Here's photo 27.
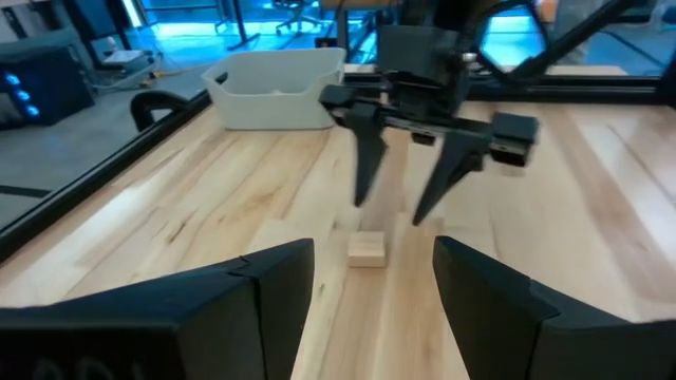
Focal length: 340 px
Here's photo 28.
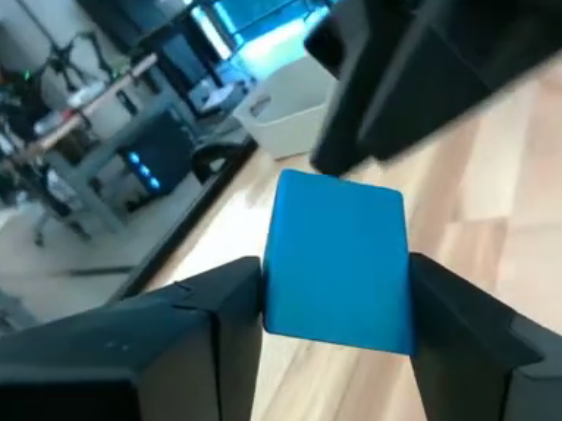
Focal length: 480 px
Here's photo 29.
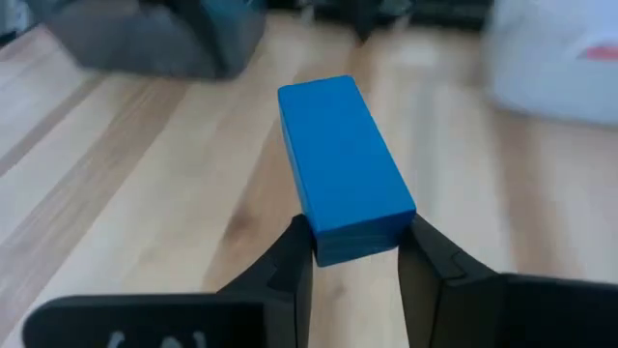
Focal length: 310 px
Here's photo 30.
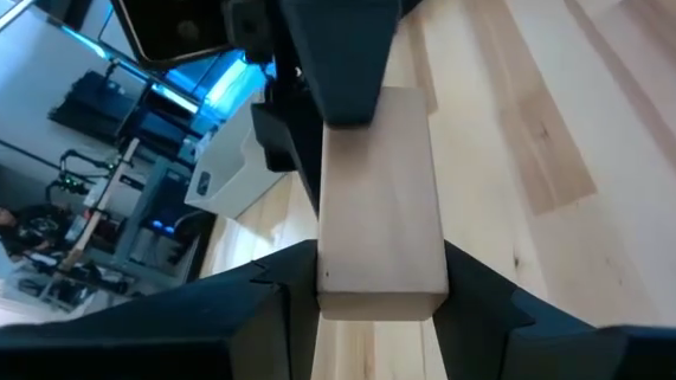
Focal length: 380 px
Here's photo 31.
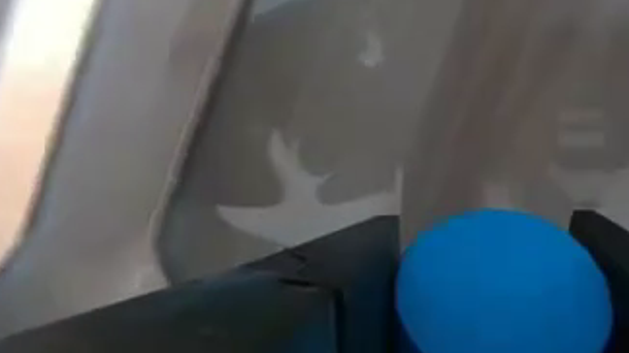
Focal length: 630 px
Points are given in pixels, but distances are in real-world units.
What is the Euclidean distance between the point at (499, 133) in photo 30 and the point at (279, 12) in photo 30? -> ~0.21 meters
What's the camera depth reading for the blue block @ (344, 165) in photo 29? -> ~0.10 meters
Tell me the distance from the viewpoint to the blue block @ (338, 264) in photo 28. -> ~0.10 meters
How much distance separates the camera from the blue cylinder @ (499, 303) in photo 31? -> ~0.08 meters
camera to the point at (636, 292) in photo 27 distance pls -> ~0.25 meters
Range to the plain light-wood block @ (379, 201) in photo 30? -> ~0.09 meters
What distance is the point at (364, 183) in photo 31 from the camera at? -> ~0.14 meters
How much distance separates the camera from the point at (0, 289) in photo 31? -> ~0.16 meters
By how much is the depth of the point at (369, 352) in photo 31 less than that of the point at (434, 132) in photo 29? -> 0.16 meters
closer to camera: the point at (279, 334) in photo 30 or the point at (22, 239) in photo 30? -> the point at (279, 334) in photo 30
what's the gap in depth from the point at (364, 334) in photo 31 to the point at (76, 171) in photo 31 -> ~0.07 meters
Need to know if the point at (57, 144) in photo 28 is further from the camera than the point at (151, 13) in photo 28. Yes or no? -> no
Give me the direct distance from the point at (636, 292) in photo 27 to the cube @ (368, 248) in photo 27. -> ~0.20 meters
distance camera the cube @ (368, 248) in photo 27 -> ~0.29 meters
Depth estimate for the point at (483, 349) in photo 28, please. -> ~0.07 meters
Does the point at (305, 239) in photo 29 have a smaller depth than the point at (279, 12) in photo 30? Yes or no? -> yes
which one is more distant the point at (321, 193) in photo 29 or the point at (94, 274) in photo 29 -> the point at (94, 274) in photo 29
